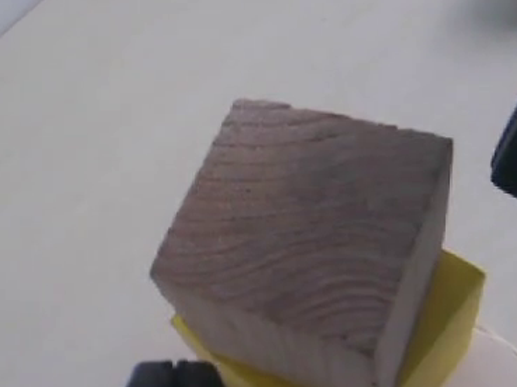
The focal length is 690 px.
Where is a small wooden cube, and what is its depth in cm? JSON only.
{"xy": [299, 253], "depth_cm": 13.8}
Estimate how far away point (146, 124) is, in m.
0.421
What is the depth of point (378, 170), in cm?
14.2
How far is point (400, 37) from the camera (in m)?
0.397
